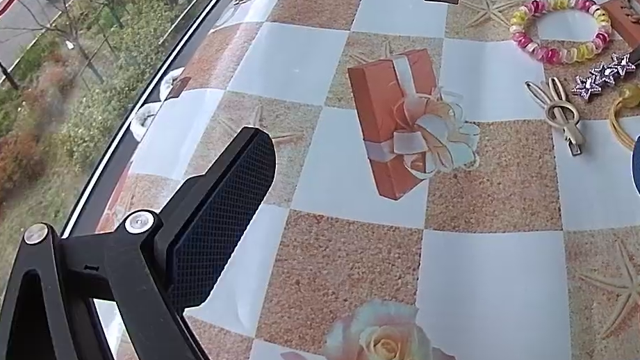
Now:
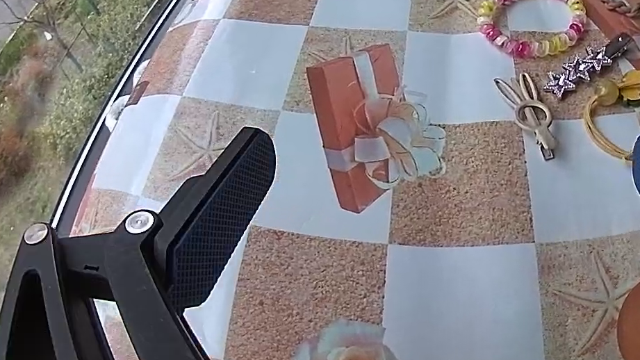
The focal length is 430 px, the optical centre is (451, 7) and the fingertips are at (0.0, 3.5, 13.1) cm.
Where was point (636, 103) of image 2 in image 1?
out of view
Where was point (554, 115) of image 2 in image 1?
[582, 115]
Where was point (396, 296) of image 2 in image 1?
[429, 278]
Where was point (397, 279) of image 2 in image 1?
[431, 262]
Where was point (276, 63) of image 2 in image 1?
[319, 63]
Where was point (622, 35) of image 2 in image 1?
out of view
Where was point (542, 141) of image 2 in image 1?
[570, 137]
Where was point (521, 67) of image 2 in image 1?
[550, 72]
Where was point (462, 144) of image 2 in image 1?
[495, 140]
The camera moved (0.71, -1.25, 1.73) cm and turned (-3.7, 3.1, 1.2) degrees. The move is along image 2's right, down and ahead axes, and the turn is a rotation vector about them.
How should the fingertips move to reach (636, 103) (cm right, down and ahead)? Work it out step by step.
In image 1: out of view, so can't triangulate
Depth by eye ≈ 21.2 cm
Right of the camera ≈ 10.0 cm
Down from the camera ≈ 5.2 cm
Offset = (right, down, depth) − fingertips = (10.0, 5.2, 21.2) − (0.0, 3.5, 13.1) = (10.0, 1.7, 8.1) cm
Between the fingers? no
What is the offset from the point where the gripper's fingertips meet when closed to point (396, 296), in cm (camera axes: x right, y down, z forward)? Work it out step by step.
In image 1: (429, 278)
Lens distortion: too large to triangulate
Depth by eye ≈ 14.2 cm
Right of the camera ≈ -2.2 cm
Down from the camera ≈ 11.5 cm
Offset = (right, down, depth) − fingertips = (-2.2, 11.5, 14.2) − (0.0, 3.5, 13.1) = (-2.2, 8.0, 1.1) cm
Between the fingers? no
